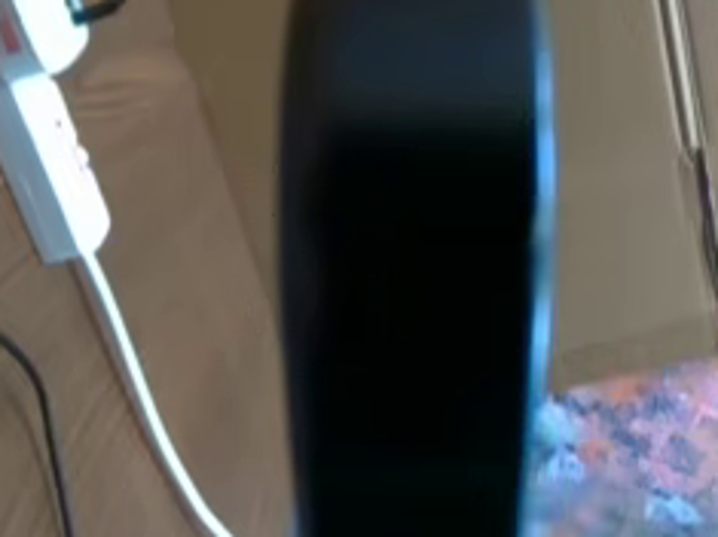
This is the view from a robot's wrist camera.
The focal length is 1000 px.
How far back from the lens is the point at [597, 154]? ~93.3 cm
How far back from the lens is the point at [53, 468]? ~52.3 cm
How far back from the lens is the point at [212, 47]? ~93.2 cm
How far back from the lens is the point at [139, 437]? ~63.5 cm
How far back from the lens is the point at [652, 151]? ~92.8 cm
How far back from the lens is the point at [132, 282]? ~68.3 cm
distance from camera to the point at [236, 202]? ~97.6 cm
